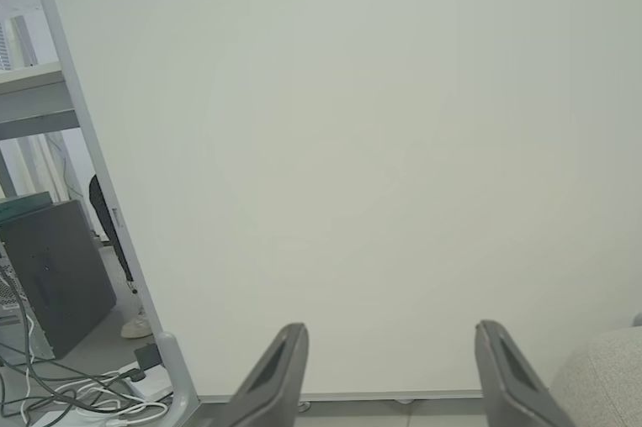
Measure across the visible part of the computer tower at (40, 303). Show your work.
Real size ≈ 44.8 cm
Edge pixels: (7, 219), (62, 356)
Size in pixels = √((62 - 7)² + (356 - 219)²) = 148 px
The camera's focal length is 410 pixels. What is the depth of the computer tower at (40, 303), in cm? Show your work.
Depth = focal length · real size / size in pixels = 410 · 44.8 / 148 = 124.1 cm
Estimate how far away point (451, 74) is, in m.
0.611
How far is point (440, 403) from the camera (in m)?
0.878
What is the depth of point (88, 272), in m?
1.544
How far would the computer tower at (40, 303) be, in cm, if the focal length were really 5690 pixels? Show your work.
Depth = focal length · real size / size in pixels = 5690 · 44.8 / 148 = 1722.4 cm
